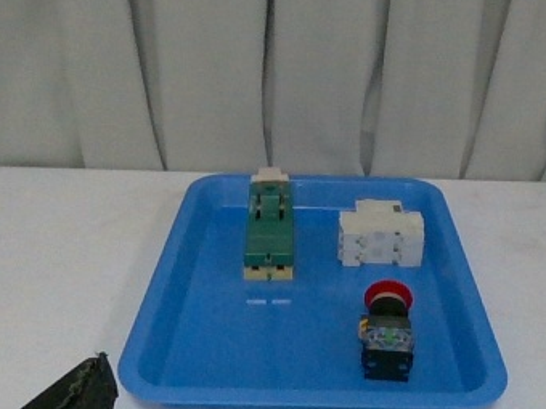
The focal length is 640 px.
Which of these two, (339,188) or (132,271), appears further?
(339,188)

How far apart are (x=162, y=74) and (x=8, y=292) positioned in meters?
0.27

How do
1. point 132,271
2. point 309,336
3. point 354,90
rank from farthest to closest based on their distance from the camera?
point 354,90 > point 132,271 > point 309,336

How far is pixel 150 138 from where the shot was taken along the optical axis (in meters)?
0.74

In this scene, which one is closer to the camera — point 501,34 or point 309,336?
point 309,336

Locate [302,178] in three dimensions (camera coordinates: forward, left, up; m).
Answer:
(0.704, -0.033, 0.028)

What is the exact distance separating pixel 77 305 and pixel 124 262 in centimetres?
7.2

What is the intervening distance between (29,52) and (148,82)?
127mm

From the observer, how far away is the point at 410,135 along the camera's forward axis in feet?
2.35

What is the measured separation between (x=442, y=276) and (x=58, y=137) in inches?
18.53

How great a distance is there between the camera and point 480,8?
2.068 ft

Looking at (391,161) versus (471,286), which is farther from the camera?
(391,161)

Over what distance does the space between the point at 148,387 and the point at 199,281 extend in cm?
16.4

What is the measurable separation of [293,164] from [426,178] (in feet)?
0.52

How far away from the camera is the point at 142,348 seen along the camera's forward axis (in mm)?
447

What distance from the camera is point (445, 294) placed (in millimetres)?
534

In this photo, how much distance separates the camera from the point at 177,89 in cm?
70.1

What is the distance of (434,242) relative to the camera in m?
0.60

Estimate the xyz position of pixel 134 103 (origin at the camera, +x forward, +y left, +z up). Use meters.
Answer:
(0.711, 0.150, 0.110)

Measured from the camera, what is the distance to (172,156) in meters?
0.75

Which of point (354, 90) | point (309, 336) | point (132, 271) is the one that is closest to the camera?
point (309, 336)

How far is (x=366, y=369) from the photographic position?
0.46 meters

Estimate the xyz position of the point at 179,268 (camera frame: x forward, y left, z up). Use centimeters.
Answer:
(55.1, 8.0, -5.5)
